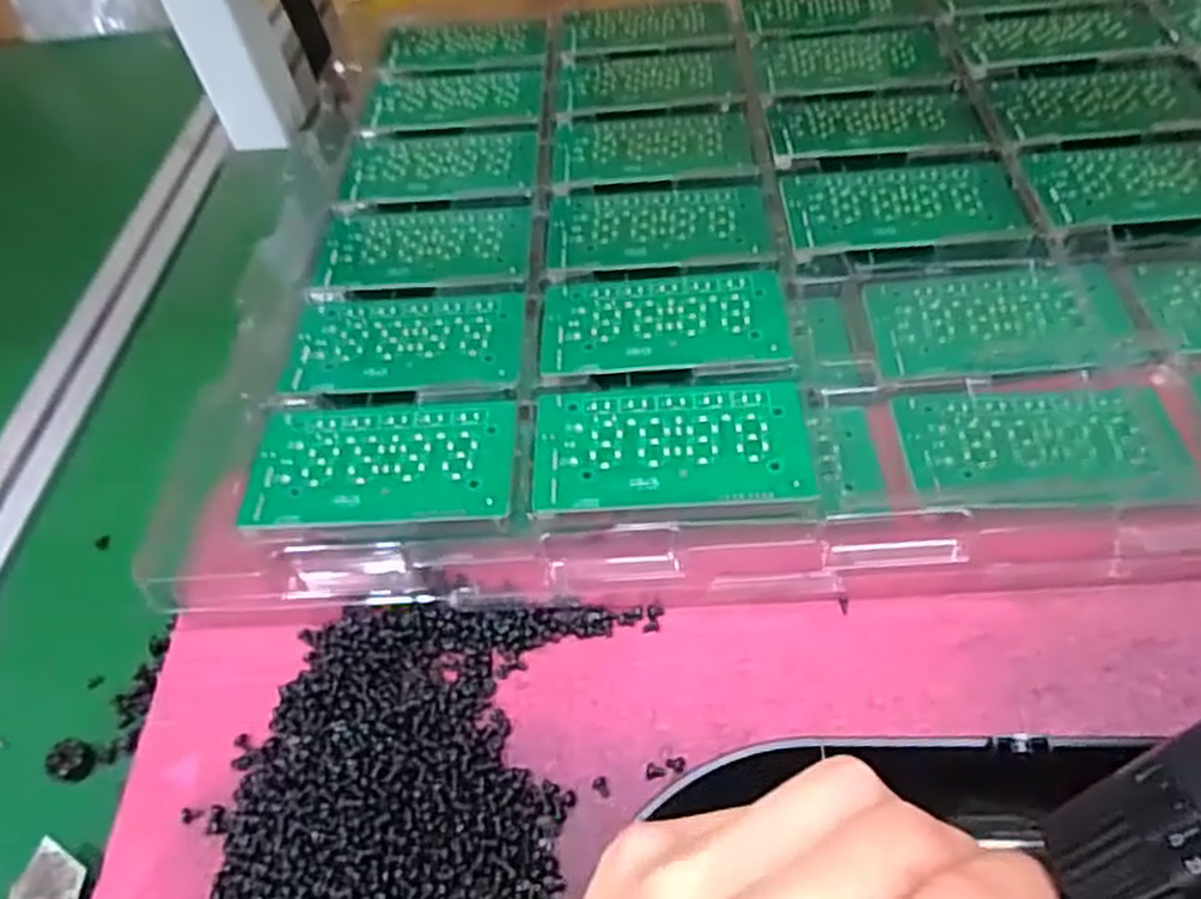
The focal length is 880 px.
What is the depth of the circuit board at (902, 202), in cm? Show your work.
Edges: (785, 215), (1016, 197)
Physical size ~ 11.4 cm
Apparent size = sqrt((1016 - 785)**2 + (215 - 197)**2) = 232 px
Depth = focal length * physical size / apparent size = 880 * 11.4 / 232 = 43.2 cm
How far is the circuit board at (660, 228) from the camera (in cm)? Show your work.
Edges: (548, 236), (767, 221)
Physical size ~ 11.0 cm
Apparent size = sqrt((767 - 548)**2 + (236 - 221)**2) = 220 px
Depth = focal length * physical size / apparent size = 880 * 11.0 / 220 = 44.0 cm
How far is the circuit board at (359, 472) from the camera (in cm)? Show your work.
Edges: (250, 472), (513, 460)
Physical size ~ 10.7 cm
Apparent size = sqrt((513 - 250)**2 + (472 - 460)**2) = 263 px
Depth = focal length * physical size / apparent size = 880 * 10.7 / 263 = 35.8 cm
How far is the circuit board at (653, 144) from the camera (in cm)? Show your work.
Edges: (551, 158), (751, 143)
Physical size ~ 11.0 cm
Apparent size = sqrt((751 - 551)**2 + (158 - 143)**2) = 201 px
Depth = focal length * physical size / apparent size = 880 * 11.0 / 201 = 48.2 cm
